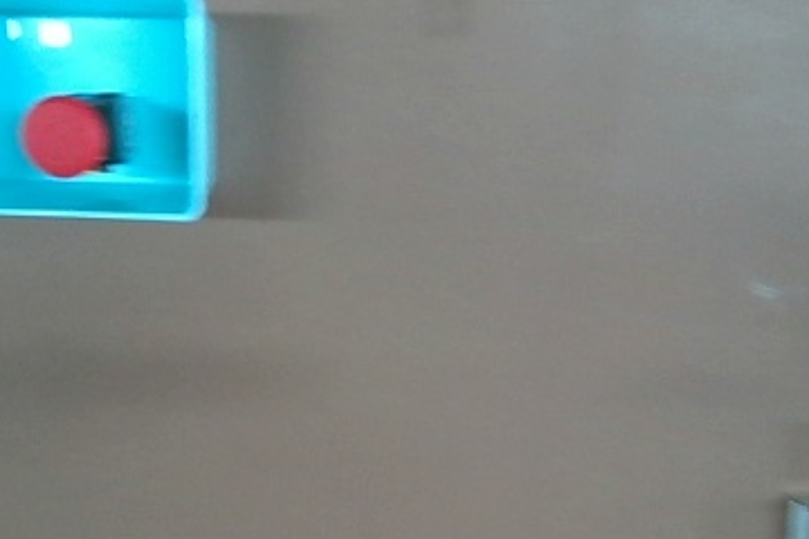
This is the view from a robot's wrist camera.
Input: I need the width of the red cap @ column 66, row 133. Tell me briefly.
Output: 4.0 centimeters, roughly.
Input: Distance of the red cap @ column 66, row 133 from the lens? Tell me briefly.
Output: 41.1 centimeters.
